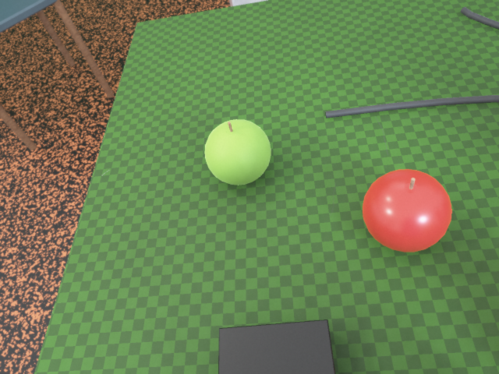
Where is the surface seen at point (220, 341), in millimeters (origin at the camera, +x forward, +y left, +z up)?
(270, 20, -104)

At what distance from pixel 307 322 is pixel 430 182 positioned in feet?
0.425

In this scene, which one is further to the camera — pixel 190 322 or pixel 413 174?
pixel 190 322

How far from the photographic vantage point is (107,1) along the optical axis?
2.252 m

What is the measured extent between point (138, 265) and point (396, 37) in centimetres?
38.0

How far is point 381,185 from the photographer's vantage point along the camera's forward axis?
0.945 feet

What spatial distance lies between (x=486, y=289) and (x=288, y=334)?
14.6cm

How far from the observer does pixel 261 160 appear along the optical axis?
1.129 ft

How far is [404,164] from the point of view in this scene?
1.175 feet

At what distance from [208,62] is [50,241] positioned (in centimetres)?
106.9

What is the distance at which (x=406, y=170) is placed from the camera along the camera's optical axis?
11.53 inches

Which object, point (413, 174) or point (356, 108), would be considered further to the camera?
point (356, 108)

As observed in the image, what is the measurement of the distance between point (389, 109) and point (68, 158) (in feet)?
4.646

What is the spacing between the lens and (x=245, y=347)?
0.868 feet

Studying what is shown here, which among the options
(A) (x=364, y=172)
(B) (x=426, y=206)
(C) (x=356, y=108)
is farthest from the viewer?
(C) (x=356, y=108)

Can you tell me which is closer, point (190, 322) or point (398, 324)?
point (398, 324)

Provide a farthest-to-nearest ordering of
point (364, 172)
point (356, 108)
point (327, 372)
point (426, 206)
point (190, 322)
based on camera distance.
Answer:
point (356, 108) > point (364, 172) > point (190, 322) > point (426, 206) > point (327, 372)

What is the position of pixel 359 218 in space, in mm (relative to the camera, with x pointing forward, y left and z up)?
(334, -91, -26)

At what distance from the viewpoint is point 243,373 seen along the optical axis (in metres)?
0.255

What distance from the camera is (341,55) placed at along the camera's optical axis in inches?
18.21

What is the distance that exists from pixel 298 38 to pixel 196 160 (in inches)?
8.46

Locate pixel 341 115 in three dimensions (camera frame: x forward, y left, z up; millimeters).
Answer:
(402, -92, 72)

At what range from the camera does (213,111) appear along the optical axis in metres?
0.444
